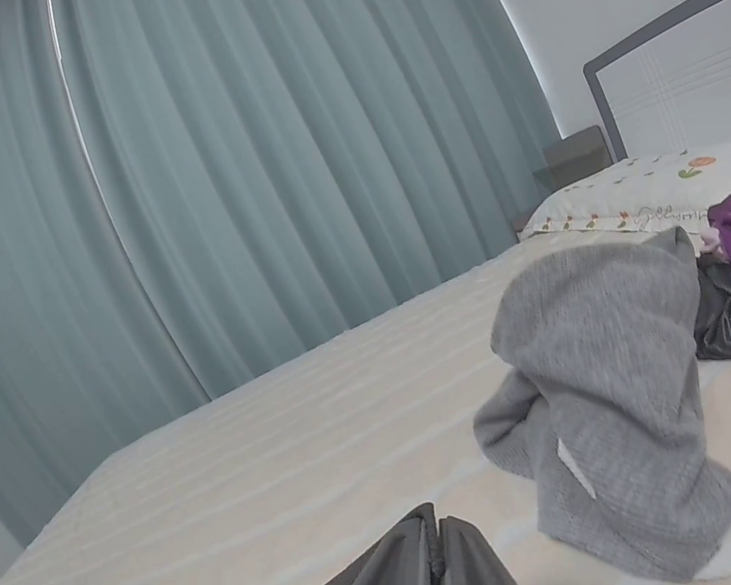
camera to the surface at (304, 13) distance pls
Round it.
121 cm.
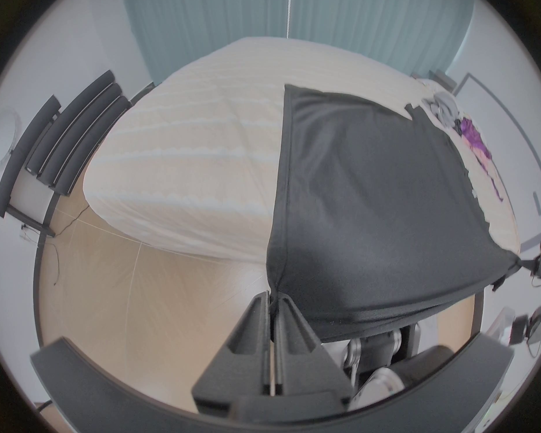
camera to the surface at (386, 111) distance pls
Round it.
27 cm.
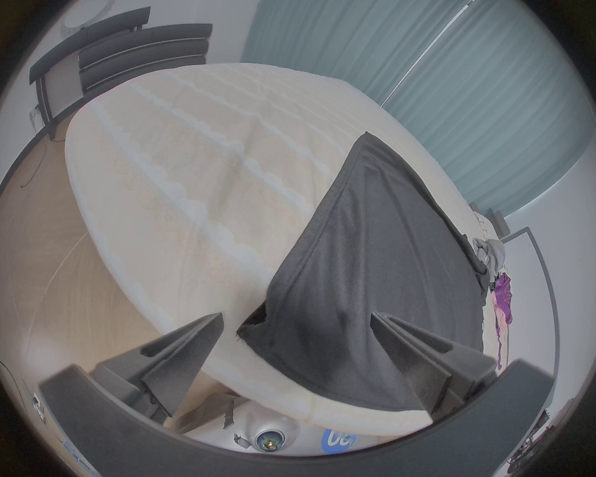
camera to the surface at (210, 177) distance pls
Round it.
13 cm.
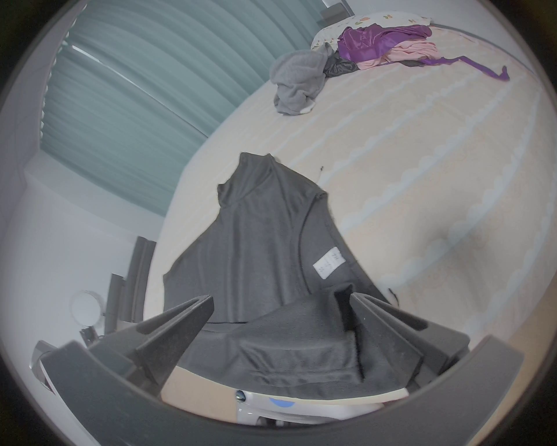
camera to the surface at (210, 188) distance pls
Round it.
48 cm.
